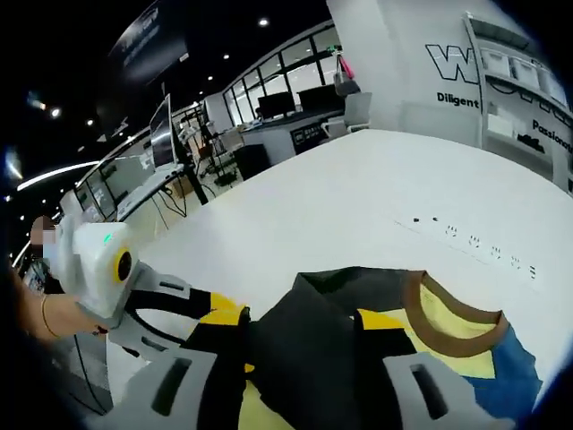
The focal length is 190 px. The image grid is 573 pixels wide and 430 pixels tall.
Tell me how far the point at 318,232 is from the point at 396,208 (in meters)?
0.140

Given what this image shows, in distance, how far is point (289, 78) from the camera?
318.9cm

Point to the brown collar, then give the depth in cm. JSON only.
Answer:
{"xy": [448, 313], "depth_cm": 12.7}

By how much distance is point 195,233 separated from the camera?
385 mm

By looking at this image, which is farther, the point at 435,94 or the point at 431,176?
the point at 435,94

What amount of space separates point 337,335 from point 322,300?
3.8 centimetres

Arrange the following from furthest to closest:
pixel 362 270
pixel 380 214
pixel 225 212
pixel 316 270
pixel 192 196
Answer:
pixel 192 196 → pixel 225 212 → pixel 380 214 → pixel 316 270 → pixel 362 270

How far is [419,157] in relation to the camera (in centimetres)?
43.6

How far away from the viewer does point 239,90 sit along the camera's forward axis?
14.897ft

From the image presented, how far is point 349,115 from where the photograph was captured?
1.819 m

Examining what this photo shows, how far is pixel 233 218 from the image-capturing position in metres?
0.391

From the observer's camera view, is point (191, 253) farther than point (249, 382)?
Yes

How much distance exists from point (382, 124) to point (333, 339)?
2494 millimetres

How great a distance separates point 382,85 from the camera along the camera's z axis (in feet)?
5.297

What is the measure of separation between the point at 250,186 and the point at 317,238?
31.8cm

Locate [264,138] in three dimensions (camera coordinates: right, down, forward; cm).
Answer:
(-41.2, -106.6, 214.4)

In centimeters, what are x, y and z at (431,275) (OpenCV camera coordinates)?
(15.6, 6.0, 17.3)

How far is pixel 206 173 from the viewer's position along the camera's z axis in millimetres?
3954
